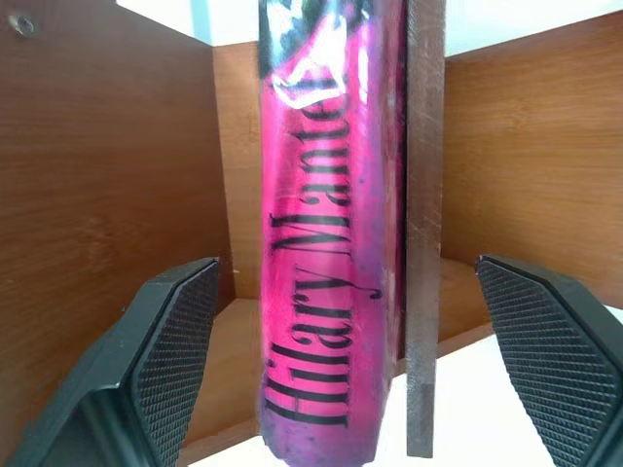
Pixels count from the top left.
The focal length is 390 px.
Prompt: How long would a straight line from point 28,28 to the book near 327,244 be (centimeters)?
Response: Best guess: 13.4 cm.

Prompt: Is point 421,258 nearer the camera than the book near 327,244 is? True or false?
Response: False

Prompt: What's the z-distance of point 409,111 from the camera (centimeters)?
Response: It's 9.6 cm away.

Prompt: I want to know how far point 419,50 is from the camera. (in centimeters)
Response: Somewhere near 9.3 cm.

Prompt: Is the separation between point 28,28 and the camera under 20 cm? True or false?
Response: True

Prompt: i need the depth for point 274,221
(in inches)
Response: Approximately 3.2 in.

